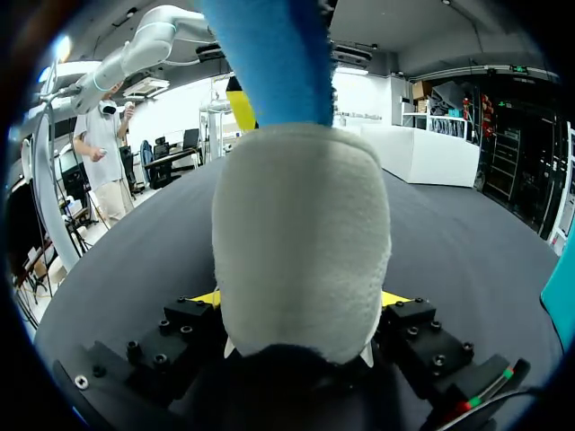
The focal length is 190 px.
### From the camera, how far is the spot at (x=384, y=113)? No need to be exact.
387 cm.

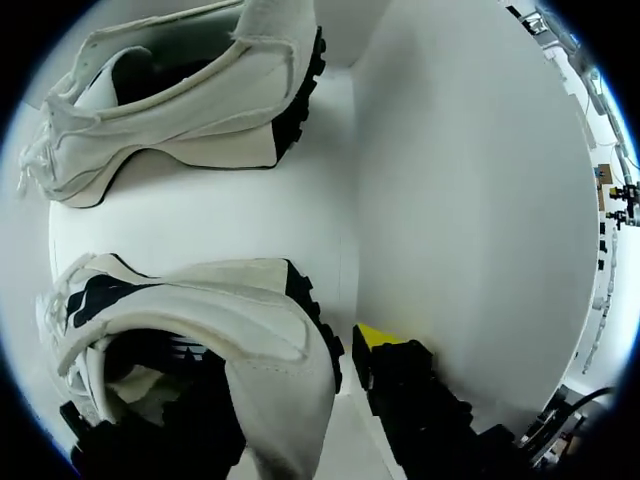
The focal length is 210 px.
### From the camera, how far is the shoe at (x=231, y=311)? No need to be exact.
7 cm.

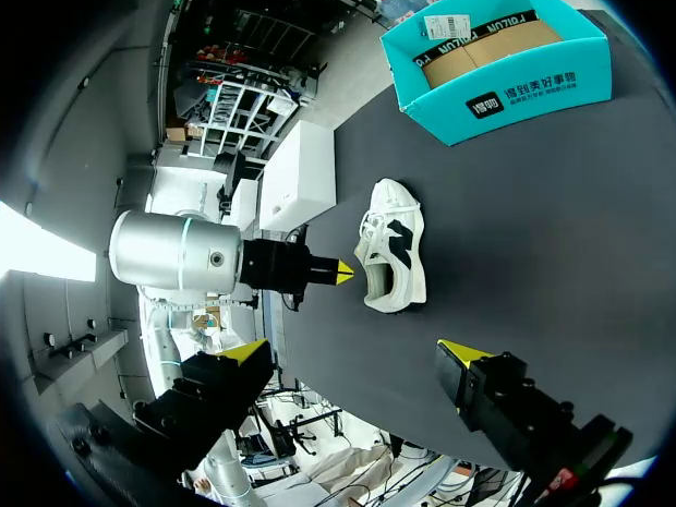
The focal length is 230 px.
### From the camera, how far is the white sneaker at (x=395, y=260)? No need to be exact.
41 cm.

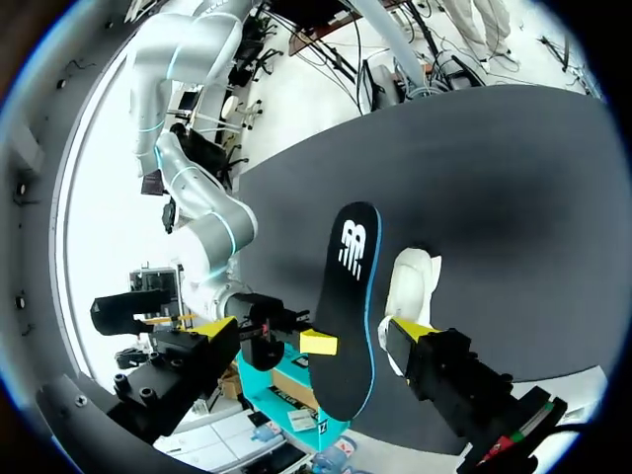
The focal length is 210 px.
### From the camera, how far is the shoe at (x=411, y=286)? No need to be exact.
34 cm.

